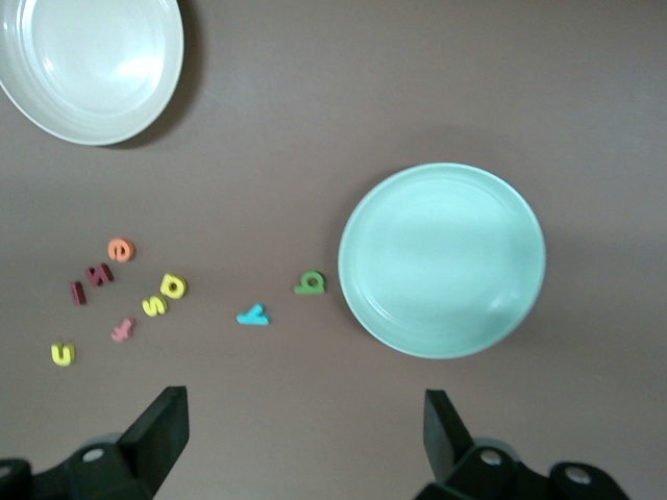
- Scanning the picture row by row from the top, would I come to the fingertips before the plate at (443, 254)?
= no
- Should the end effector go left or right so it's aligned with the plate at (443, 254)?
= right
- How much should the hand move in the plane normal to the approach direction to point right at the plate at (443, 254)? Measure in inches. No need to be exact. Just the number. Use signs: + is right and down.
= 5, -1
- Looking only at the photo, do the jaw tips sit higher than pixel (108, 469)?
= yes
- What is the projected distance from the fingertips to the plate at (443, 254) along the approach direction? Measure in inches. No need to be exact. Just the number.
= 10
